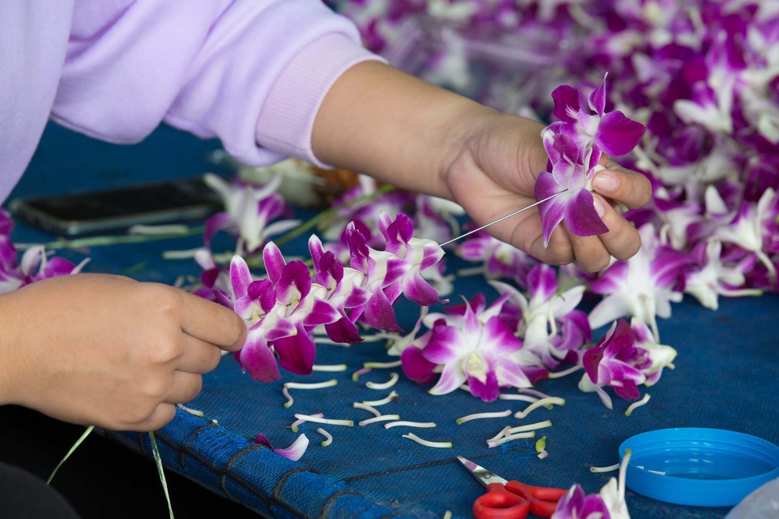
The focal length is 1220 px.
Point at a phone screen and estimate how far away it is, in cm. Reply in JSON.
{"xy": [127, 201], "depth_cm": 90.1}
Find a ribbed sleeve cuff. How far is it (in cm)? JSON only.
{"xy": [304, 95], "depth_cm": 68.6}
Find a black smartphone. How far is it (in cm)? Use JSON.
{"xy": [119, 208], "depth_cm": 88.1}
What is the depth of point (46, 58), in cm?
65.2
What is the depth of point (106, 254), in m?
0.804
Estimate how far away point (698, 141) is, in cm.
79.1
